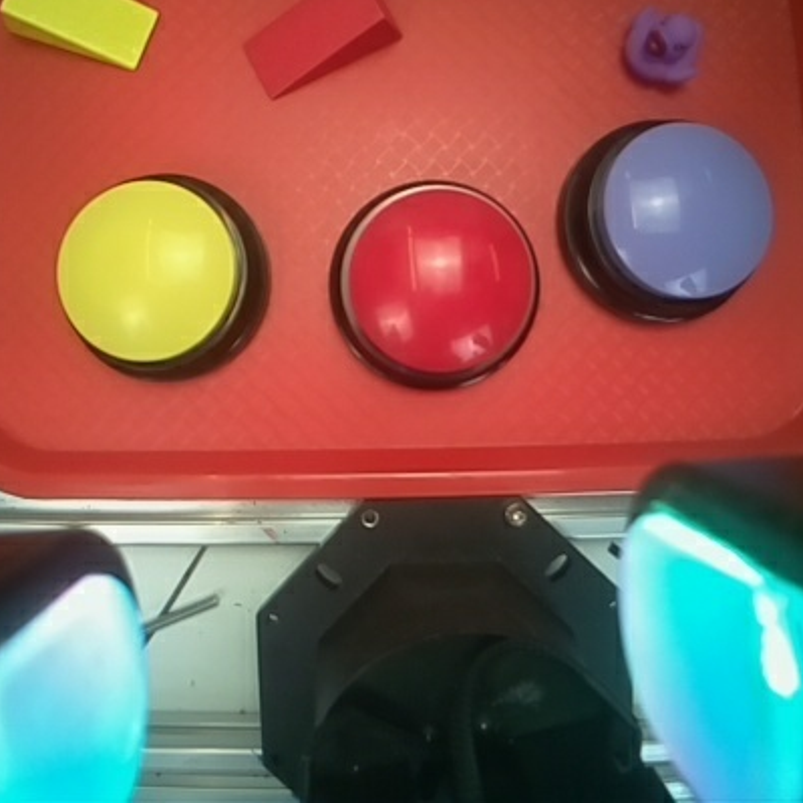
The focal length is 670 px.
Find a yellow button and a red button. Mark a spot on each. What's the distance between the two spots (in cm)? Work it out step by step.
Yellow button: at (155, 272), depth: about 25.7 cm
Red button: at (439, 280), depth: about 25.9 cm
Offset in the image plane: about 11.0 cm
Depth offset = 25.9 - 25.7 = 0.2 cm
Straight-line distance = sqrt(offset in the image plane^2 + depth offset^2) = sqrt(11.0^2 + 0.2^2) = 11.0 cm
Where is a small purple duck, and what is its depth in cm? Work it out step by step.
Position in the image: (663, 45)
Opposite edges: (627, 41), (696, 54)
Span in pixels = sqrt((696 - 627)^2 + (54 - 41)^2) = 70 px
Real span: about 3.1 cm
Depth = focal length * real span / span in pixels = 670 * 3.1 / 70 = 29.7 cm
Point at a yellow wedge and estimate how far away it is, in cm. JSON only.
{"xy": [79, 11], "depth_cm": 27.7}
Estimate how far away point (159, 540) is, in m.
0.288
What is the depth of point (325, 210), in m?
0.291
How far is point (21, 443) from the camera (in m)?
0.286
